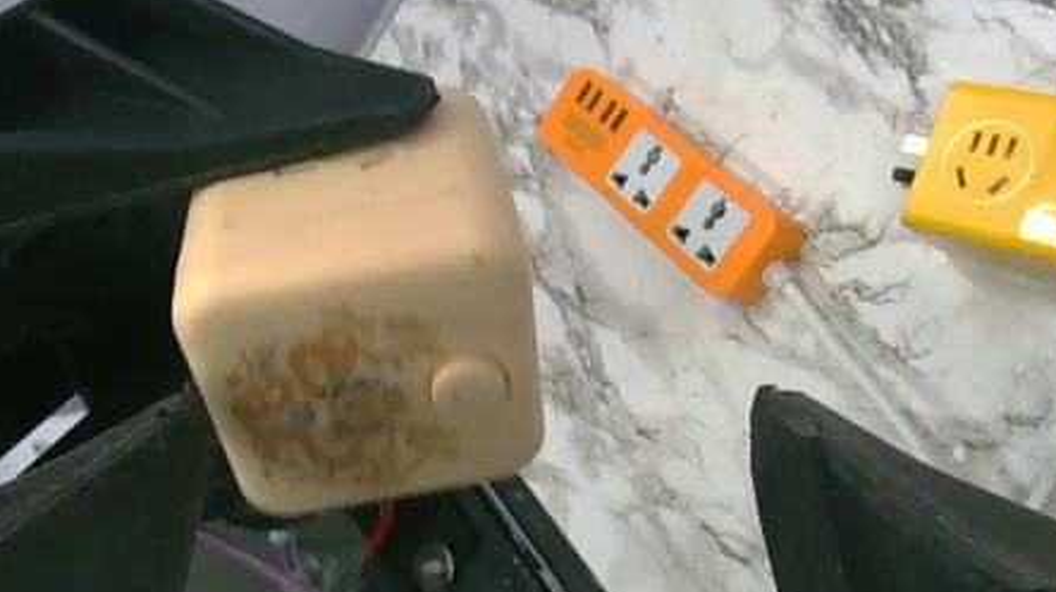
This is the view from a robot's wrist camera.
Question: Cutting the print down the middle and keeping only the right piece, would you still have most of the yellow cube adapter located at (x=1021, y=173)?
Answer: Yes

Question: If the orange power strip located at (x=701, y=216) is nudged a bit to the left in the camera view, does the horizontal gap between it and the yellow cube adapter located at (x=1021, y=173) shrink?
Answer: No

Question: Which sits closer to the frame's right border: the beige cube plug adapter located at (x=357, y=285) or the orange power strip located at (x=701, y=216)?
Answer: The orange power strip

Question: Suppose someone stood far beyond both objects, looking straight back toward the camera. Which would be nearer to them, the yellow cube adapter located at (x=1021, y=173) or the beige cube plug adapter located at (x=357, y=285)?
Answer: The yellow cube adapter

